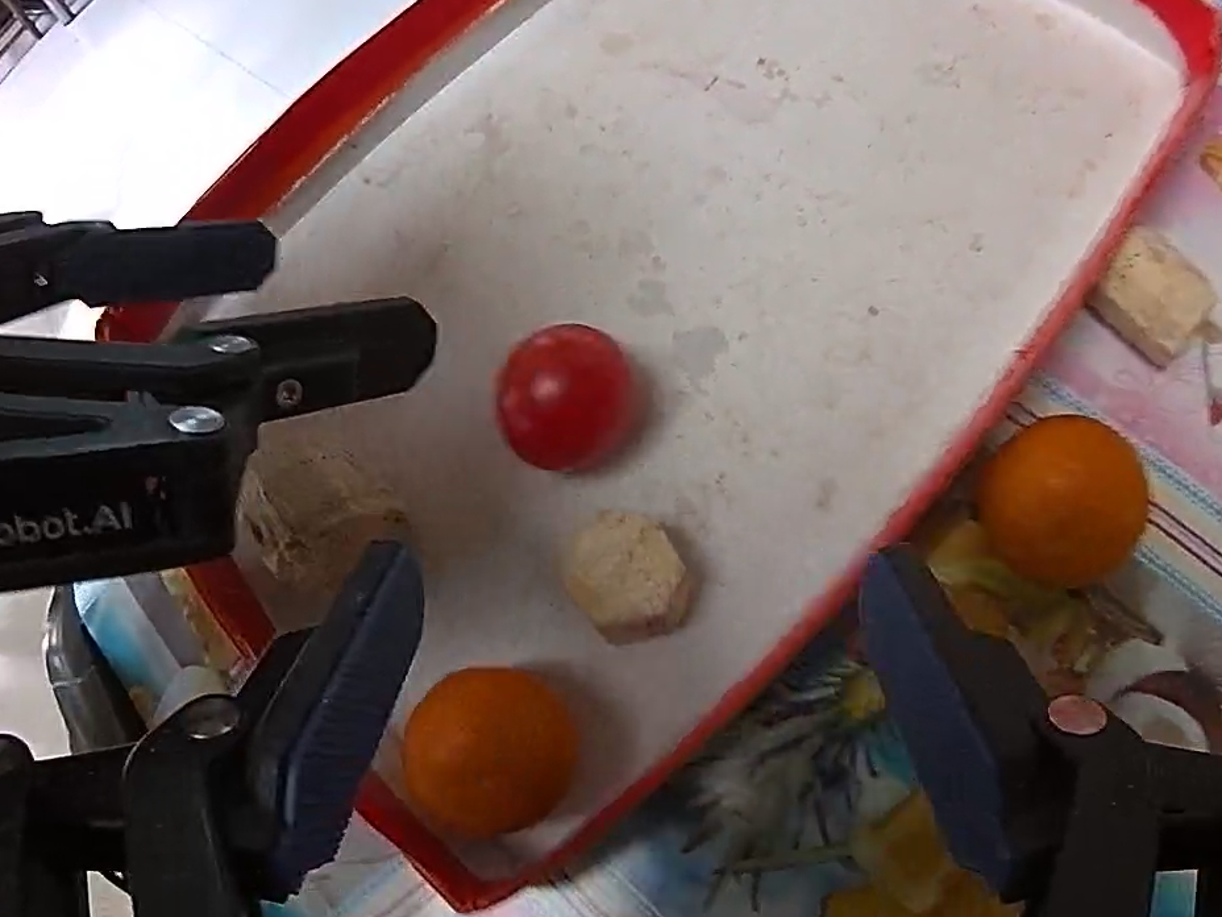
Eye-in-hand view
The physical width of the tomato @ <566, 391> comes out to 30 mm.
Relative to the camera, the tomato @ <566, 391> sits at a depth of 173 mm.
